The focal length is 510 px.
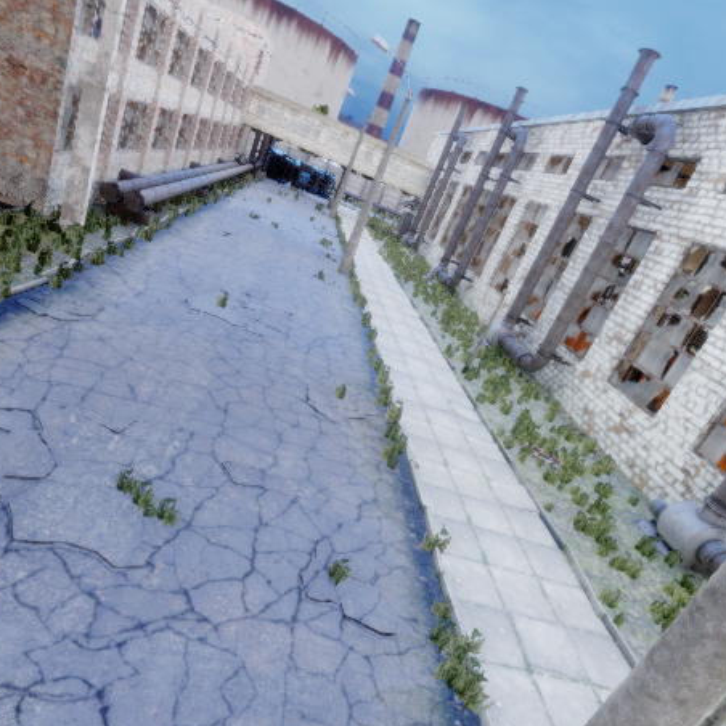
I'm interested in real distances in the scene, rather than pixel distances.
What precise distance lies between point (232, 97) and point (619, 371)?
1482 inches

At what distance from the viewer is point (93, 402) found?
872 centimetres

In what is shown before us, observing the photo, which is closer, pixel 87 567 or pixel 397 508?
pixel 87 567

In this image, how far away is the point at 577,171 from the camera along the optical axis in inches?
965

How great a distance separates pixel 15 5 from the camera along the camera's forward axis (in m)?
14.4

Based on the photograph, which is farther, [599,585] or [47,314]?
[47,314]

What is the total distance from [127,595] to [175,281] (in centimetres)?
1162

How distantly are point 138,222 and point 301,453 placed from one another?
1455 cm

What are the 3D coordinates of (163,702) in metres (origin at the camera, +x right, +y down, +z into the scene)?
(-1.92, 3.26, 4.87)

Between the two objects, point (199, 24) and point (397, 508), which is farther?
point (199, 24)

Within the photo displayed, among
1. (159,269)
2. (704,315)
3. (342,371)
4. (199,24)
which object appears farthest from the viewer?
(704,315)

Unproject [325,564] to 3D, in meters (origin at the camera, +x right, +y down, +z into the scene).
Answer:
(-0.54, 2.91, 7.35)

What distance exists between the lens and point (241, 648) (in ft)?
18.7

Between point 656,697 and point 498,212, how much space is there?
33725mm

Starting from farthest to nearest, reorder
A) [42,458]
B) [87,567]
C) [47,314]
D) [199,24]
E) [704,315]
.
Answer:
[704,315] → [199,24] → [47,314] → [42,458] → [87,567]

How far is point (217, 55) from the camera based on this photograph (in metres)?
32.1

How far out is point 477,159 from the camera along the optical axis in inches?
1592

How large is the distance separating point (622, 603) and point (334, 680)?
624 cm

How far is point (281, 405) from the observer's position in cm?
1118

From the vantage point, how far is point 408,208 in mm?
54035

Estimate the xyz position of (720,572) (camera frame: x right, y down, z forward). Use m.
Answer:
(2.11, 1.24, 3.02)

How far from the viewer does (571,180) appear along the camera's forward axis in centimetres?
2480

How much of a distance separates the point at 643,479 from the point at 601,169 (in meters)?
25.4
